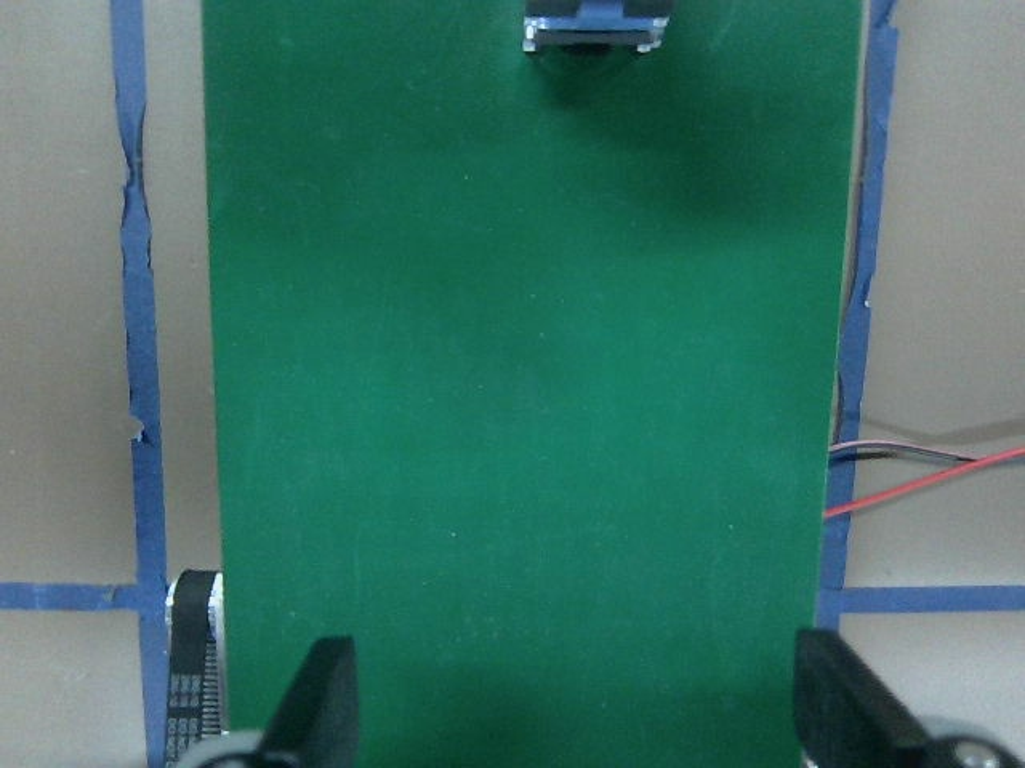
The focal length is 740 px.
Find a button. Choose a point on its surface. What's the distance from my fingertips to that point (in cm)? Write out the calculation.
Where the fingertips would meet: at (571, 654), depth: about 16.0 cm
Button: at (593, 31), depth: about 16.0 cm
Ahead = object depth - fingertip depth = 16.0 - 16.0 = 0.0 cm
Right of the fingertips: about 0.5 cm
Down from the fingertips: about -13.5 cm
Total distance = sqrt(ahead^2 + right^2 + down^2) = sqrt(0.0^2 + 0.5^2 + (-13.5)^2) = 13.5 cm
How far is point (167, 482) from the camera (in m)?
0.253
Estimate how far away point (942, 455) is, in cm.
25.6
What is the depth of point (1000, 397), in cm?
25.6
